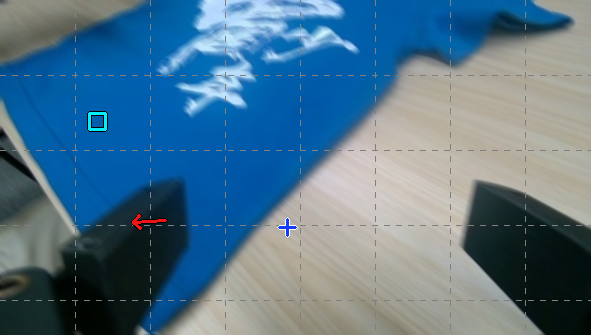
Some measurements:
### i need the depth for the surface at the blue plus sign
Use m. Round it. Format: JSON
{"answer_m": 0.15}

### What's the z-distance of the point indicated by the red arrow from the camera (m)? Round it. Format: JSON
{"answer_m": 0.07}

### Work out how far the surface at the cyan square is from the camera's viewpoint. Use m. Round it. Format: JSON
{"answer_m": 0.22}

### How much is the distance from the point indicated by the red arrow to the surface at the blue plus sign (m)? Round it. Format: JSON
{"answer_m": 0.09}

